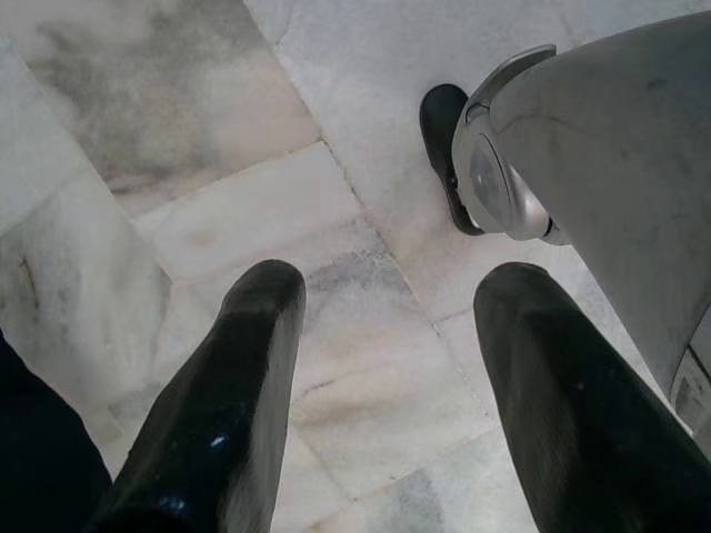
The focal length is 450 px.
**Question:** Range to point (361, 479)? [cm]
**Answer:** 67.5 cm

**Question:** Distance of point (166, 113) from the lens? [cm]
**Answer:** 56.6 cm

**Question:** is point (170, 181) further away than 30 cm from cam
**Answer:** yes

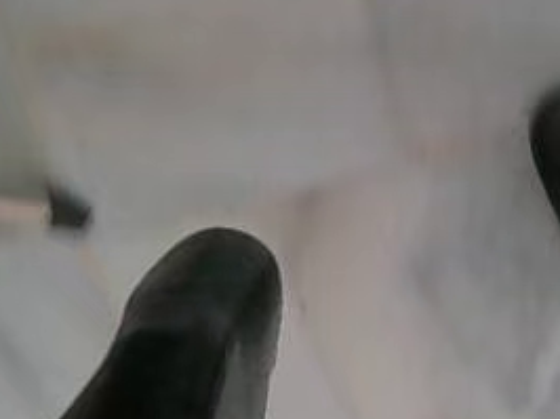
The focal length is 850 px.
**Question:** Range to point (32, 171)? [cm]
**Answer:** 61.1 cm

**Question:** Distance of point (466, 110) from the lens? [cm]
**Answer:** 54.7 cm

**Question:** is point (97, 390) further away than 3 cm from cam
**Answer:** yes

